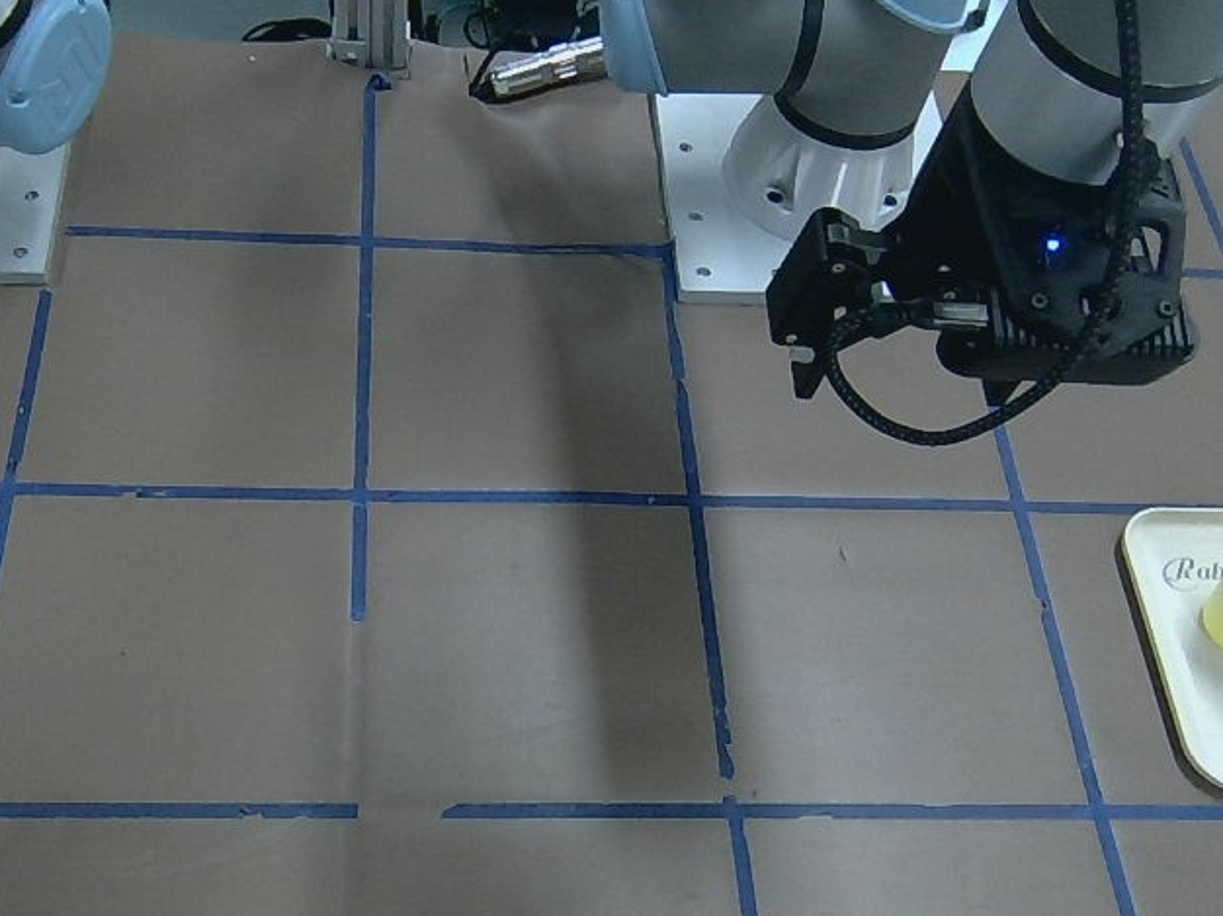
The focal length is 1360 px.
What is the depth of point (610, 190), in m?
1.136
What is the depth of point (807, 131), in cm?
103.2
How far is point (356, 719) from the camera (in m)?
0.882
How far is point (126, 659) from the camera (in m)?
0.901
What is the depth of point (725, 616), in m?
0.936
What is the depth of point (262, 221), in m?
1.099
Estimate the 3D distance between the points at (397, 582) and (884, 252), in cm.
46.0
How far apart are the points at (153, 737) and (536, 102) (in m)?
0.650
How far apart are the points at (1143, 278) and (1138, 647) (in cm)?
45.7
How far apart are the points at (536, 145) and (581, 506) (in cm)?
35.6
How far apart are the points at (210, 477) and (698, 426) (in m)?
0.361
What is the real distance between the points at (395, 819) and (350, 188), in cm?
54.7
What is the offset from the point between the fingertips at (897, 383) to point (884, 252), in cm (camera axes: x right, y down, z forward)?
-3.4, -3.8, -9.1
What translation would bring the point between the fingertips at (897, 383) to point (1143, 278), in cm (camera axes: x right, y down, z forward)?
7.1, -2.8, -8.9
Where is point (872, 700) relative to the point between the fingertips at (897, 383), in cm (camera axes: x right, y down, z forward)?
6.8, 16.7, 26.5
